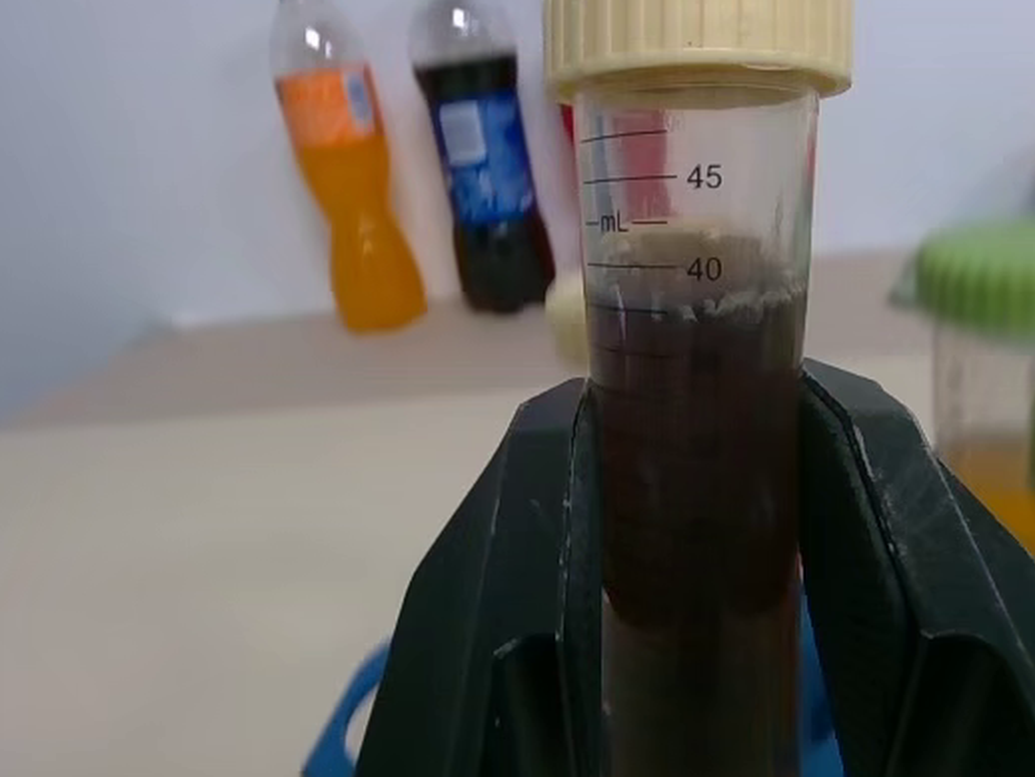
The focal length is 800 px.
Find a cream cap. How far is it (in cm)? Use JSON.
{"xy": [746, 12], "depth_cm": 7.1}
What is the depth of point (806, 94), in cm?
8.1
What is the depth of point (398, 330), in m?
0.55
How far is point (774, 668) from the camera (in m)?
0.09
